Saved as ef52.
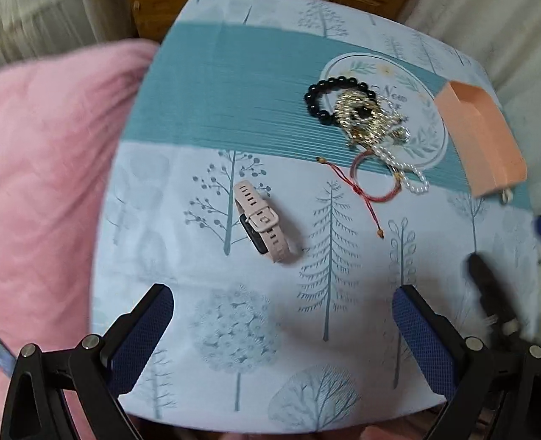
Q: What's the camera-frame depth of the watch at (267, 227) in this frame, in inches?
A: 7.5
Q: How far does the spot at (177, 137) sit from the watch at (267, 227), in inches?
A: 6.1
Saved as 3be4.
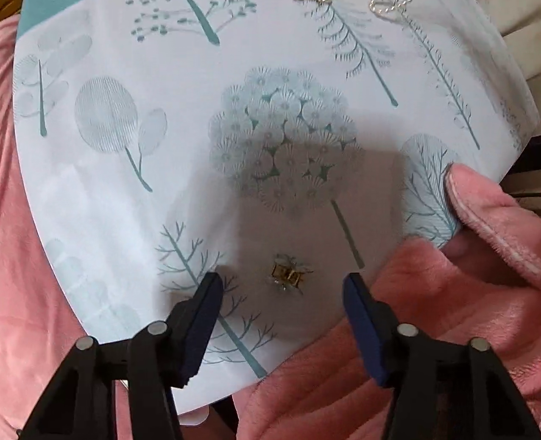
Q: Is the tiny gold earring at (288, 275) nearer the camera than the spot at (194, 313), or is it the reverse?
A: spot at (194, 313)
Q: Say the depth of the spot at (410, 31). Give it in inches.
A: 6.6
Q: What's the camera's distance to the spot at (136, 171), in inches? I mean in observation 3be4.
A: 4.7
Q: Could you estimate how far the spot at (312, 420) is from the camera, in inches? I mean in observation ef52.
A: 8.2
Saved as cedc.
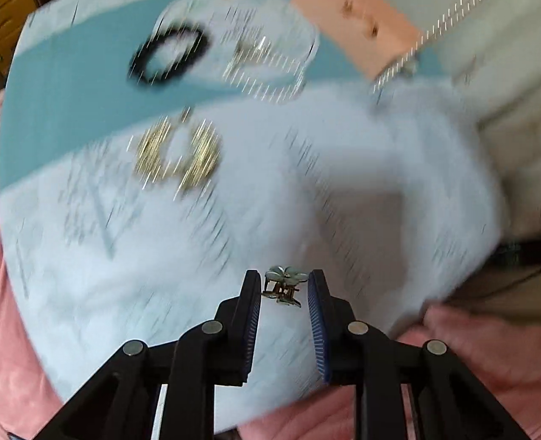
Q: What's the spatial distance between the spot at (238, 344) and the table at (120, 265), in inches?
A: 6.2
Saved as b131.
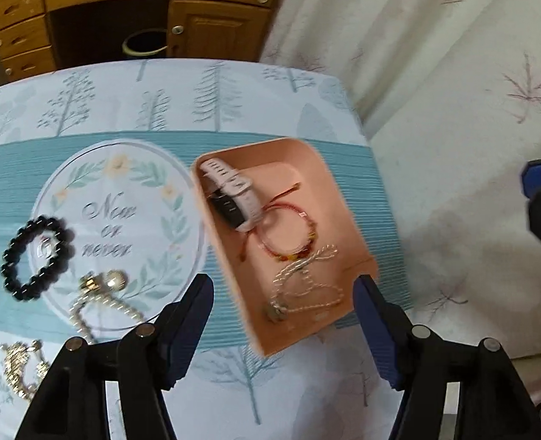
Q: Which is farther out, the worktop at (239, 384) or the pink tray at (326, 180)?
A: pink tray
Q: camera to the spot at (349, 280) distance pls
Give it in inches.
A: 10.2
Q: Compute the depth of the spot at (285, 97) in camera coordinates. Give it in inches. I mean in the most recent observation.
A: 13.4
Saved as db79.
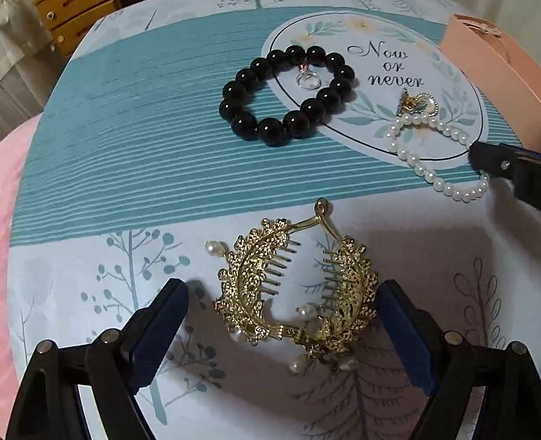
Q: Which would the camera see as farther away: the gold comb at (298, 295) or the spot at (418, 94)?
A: spot at (418, 94)
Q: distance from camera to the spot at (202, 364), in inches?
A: 4.3
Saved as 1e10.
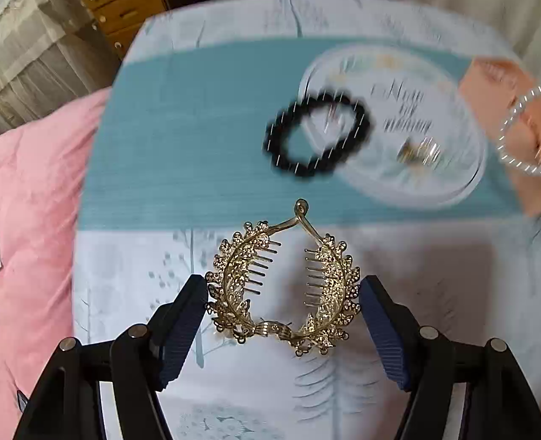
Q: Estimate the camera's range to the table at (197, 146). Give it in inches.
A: 8.5
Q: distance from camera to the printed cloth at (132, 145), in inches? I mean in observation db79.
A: 5.9
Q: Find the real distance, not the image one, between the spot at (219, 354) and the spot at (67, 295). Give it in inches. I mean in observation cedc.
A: 7.6
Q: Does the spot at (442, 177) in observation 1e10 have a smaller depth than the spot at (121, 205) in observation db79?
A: no
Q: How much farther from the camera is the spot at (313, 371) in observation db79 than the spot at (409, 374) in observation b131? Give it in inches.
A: 1.7
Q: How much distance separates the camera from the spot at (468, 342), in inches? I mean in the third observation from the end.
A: 7.9
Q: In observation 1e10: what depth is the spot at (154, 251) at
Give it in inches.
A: 7.7
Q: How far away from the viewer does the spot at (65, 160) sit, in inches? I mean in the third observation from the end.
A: 8.8
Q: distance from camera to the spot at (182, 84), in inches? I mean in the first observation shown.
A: 11.1
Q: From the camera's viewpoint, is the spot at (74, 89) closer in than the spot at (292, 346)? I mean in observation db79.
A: no
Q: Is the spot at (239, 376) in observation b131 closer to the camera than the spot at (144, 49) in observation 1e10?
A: yes
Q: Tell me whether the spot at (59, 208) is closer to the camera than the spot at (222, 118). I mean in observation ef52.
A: no
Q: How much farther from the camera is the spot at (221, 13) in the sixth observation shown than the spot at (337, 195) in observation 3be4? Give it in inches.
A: 5.3
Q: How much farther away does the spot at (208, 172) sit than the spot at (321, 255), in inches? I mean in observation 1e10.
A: 3.1
